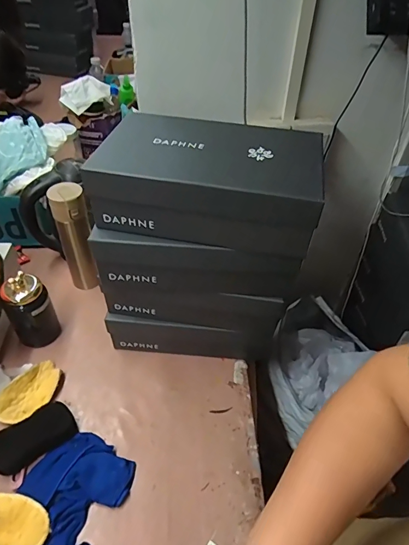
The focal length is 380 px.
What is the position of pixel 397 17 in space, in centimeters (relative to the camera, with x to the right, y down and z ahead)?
(28.6, -37.9, 55.8)

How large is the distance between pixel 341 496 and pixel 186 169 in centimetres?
37.5

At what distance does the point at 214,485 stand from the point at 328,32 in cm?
78.1

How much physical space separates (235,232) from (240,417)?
33.8 centimetres

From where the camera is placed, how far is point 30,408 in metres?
0.64

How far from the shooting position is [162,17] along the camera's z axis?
1.939 feet

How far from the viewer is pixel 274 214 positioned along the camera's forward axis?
0.45 m

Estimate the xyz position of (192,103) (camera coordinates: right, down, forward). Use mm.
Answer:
(-22, -305, 680)

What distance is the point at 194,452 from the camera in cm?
60.9

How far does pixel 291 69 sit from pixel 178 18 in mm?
226

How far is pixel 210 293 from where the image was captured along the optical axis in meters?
0.59

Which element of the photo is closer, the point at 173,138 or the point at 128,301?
the point at 173,138

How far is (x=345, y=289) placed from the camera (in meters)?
1.18

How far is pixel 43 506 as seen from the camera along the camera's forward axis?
0.53 m

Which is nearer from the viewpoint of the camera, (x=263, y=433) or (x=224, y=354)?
(x=224, y=354)

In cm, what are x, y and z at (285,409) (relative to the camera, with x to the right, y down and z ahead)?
(17.1, 28.8, 79.3)

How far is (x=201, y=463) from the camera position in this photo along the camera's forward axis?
23.43 inches

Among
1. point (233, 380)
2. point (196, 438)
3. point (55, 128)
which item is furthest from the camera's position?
point (55, 128)

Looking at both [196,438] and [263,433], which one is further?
[263,433]

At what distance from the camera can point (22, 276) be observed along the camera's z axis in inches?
25.95

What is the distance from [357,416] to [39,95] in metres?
1.74

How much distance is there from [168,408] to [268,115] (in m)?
0.58

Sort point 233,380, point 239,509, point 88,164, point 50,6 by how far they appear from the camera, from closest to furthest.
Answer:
point 88,164, point 239,509, point 233,380, point 50,6
